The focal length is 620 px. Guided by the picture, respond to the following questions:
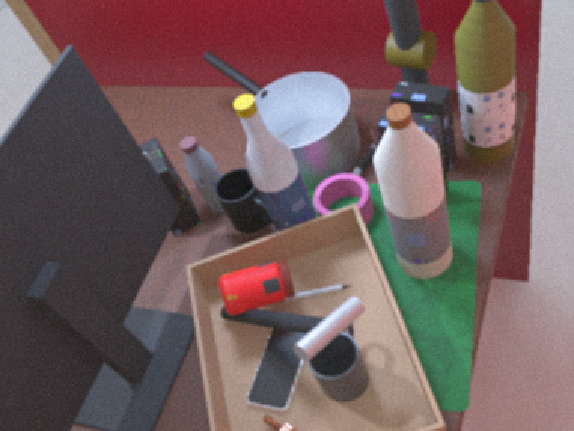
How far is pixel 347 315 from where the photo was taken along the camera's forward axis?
31.61 inches

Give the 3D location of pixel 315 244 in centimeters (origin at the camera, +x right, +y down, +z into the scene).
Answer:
(4.9, 5.1, 106.1)

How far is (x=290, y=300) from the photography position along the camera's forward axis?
1.022 m

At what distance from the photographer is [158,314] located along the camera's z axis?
107.6cm

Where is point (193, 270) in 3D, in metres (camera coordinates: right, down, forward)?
(-0.157, 0.093, 1.041)

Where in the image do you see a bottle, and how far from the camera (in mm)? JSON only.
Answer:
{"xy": [202, 171], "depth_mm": 1121}

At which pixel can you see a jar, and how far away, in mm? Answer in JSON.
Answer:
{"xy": [256, 287], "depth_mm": 947}

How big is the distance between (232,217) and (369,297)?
0.299 metres

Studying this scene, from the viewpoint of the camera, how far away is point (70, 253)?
0.879 m

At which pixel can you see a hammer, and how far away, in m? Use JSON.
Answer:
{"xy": [303, 324], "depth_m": 0.830}

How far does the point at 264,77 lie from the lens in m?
1.487

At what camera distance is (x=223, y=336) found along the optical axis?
1.014 metres

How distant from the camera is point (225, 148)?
131.9 centimetres

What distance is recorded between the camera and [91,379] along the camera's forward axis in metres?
0.928
